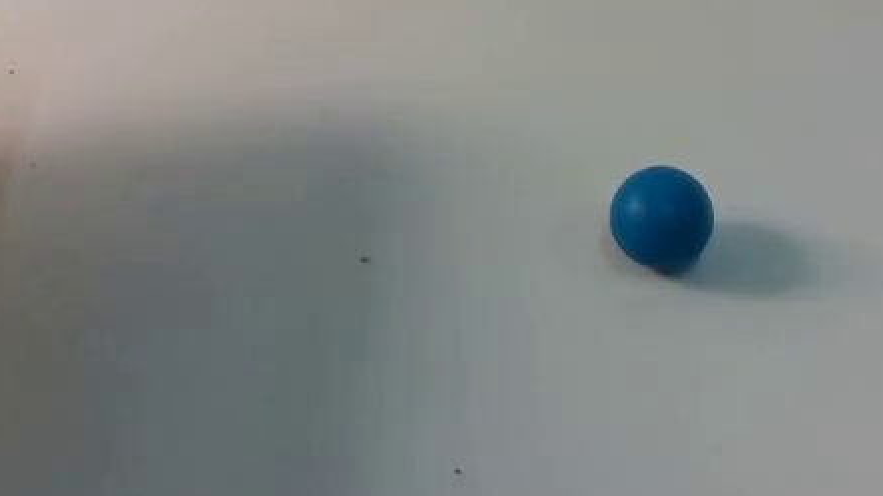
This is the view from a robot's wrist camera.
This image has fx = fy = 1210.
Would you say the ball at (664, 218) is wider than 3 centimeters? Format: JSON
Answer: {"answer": true}
